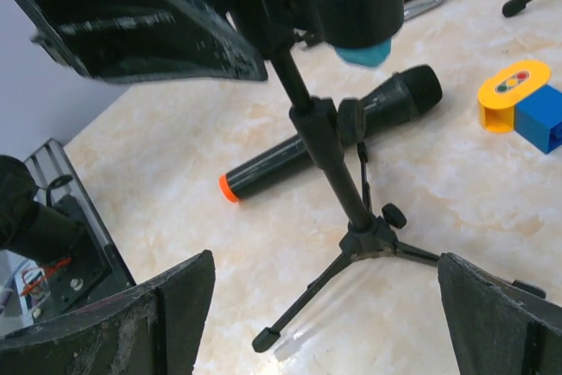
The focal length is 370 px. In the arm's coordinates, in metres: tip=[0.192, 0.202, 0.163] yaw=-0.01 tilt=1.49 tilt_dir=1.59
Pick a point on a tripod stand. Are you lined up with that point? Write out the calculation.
Tripod stand: pixel (369, 241)
Going straight down, the gripper lands at: (406, 355)
Gap right in the image ≈ -0.008 m
Gap up in the image ≈ 0.069 m
Image right, in the arm's axes = (cos(yaw), sin(yaw)) = (cos(-0.01), sin(-0.01)) = (1.000, -0.010)
Image up, in the arm's axes = (-sin(yaw), cos(yaw)) = (0.010, 1.000)
Move = gap right × image right + gap up × image up = -0.008 × (1.000, -0.010) + 0.069 × (0.010, 1.000) = (-0.007, 0.069) m
Goal = tip + move = (0.192, 0.202) + (-0.007, 0.069) = (0.185, 0.271) m
Length of the move = √((-0.007)² + 0.069²) = 0.069 m
Lined up (within 0.02 m)? 0.069 ≥ 0.02, so no
